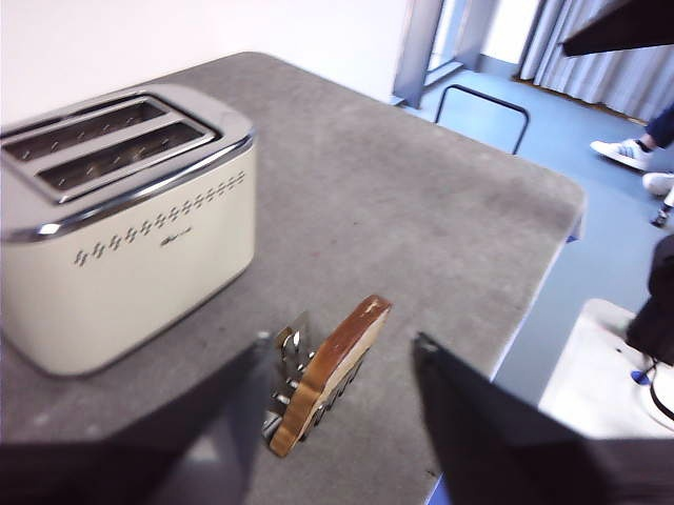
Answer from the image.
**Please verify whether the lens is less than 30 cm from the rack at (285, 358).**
no

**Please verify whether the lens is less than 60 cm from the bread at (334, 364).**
yes

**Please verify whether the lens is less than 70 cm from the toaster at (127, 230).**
yes

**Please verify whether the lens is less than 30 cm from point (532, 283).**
no

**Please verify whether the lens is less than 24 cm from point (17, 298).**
no

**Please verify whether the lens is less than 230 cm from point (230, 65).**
yes

